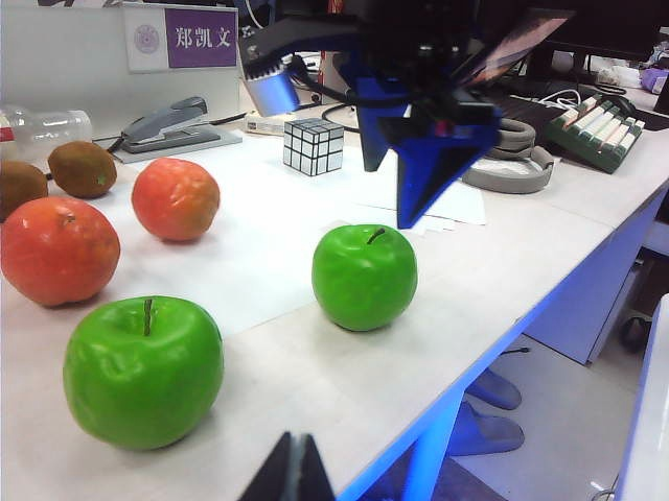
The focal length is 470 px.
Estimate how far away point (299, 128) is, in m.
0.61
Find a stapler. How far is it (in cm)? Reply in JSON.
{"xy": [175, 125], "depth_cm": 64.7}
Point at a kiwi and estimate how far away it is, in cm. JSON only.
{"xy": [82, 167], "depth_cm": 48.5}
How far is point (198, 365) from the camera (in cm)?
24.0
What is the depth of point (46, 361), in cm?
30.4
